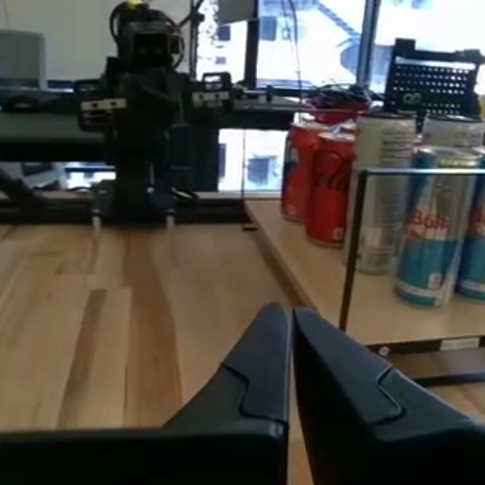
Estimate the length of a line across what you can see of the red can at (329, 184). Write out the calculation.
Actual size ≈ 12.8 cm
Opposite edges: (323, 245), (335, 134)
Size in pixels = √((335 − 323)² + (245 − 134)²) = 112 px
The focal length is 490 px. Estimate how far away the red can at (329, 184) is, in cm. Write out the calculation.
Distance from the camera = focal length × actual size / size in pixels = 490 × 12.8 / 112 = 56.0 cm
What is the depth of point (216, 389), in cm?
6.7
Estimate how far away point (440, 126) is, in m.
0.465
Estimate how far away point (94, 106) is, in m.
0.543
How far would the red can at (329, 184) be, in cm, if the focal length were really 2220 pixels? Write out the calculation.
Distance from the camera = focal length × actual size / size in pixels = 2220 × 12.8 / 112 = 253.7 cm
